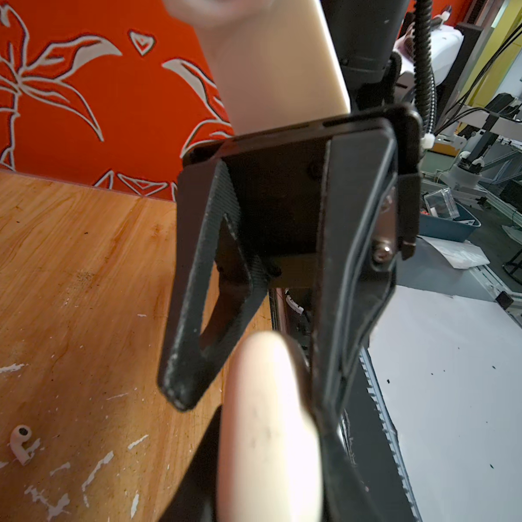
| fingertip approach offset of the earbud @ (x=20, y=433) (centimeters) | 10.1 |
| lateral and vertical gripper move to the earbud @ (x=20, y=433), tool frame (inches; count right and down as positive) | [-8.5, 6.4] |
